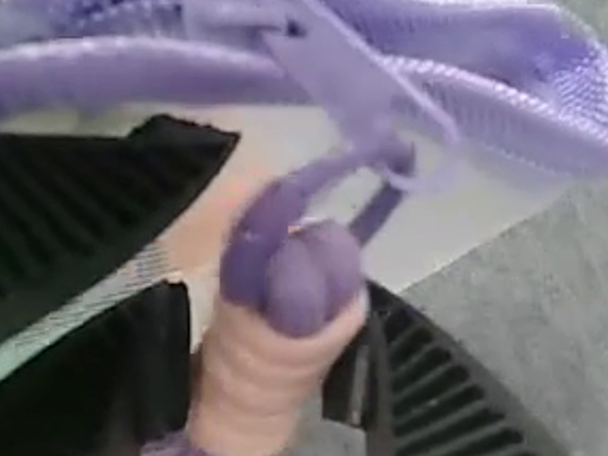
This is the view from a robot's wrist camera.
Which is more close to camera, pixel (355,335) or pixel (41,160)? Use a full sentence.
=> Looking at pixel (355,335) and pixel (41,160), the camera sits closer to pixel (41,160).
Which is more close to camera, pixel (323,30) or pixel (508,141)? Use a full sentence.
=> Looking at pixel (323,30) and pixel (508,141), the camera sits closer to pixel (323,30).
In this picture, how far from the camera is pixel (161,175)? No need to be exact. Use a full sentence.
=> The range from the camera to pixel (161,175) is 107 millimetres.
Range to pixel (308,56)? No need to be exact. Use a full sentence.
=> Pixel (308,56) appears at a camera distance of 103 millimetres.
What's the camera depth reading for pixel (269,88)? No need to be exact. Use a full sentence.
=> The range from the camera to pixel (269,88) is 105 millimetres.
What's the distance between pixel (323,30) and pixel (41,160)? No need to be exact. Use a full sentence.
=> Taking depth into account, pixel (323,30) and pixel (41,160) are 32 millimetres apart.
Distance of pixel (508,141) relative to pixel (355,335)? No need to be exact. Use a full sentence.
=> Pixel (355,335) and pixel (508,141) are 40 millimetres apart.
